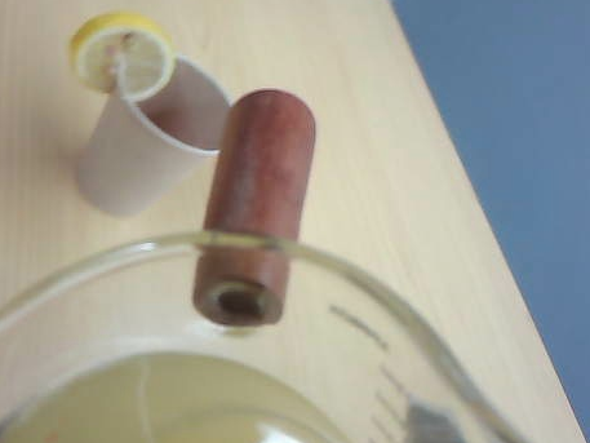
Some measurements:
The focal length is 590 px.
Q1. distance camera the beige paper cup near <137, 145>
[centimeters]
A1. The camera is 32.1 cm from the beige paper cup near <137, 145>.

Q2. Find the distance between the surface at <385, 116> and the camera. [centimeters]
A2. It's roughly 69.5 cm from the lens.

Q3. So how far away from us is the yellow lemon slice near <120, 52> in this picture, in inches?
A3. 12.4 in.

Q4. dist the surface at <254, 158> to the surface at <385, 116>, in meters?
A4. About 0.618 m, straight-line.

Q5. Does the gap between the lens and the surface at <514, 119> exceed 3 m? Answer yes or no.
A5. No.

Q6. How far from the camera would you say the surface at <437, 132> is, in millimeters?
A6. Somewhere near 765 mm.

